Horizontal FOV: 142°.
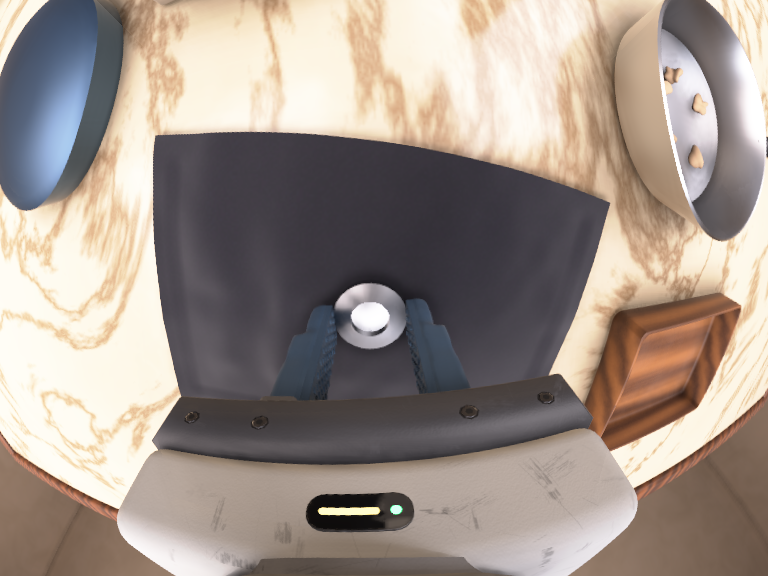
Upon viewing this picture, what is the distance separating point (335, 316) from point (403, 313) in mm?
35

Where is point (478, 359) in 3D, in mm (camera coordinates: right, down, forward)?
(58, 44, 182)

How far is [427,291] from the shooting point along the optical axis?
0.163m

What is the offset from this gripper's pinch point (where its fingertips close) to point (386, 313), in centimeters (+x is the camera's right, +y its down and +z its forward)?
(0.8, -0.3, -0.2)

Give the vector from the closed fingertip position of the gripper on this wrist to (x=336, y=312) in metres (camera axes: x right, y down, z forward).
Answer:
(-0.017, -0.004, -0.007)

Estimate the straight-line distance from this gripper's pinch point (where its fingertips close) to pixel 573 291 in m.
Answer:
0.124

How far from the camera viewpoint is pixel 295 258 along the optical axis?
151 mm

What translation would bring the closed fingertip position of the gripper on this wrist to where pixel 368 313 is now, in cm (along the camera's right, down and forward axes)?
(-0.1, -0.3, -0.2)

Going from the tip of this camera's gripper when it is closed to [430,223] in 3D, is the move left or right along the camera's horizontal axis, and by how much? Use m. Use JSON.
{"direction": "right", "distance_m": 0.030}

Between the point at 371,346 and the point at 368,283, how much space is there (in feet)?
0.119

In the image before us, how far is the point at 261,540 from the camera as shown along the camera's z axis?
38 mm

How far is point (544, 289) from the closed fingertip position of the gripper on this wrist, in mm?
102

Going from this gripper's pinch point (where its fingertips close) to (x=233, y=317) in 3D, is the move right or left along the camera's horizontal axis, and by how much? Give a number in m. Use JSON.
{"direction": "left", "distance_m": 0.079}

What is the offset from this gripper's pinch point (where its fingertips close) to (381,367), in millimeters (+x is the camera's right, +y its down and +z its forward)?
(6, 31, 18)

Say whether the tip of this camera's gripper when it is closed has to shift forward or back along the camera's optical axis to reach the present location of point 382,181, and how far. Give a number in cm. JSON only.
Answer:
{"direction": "back", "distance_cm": 2.3}

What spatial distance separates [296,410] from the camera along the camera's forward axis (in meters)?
0.071

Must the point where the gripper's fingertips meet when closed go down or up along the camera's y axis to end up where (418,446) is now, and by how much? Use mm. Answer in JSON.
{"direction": "down", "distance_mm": 17}

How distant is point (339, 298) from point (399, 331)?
0.118 ft

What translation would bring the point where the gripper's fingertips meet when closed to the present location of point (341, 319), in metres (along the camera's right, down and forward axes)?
(-0.015, 0.000, -0.006)

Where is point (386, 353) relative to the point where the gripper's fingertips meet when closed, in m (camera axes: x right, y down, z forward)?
(0.009, 0.022, 0.014)
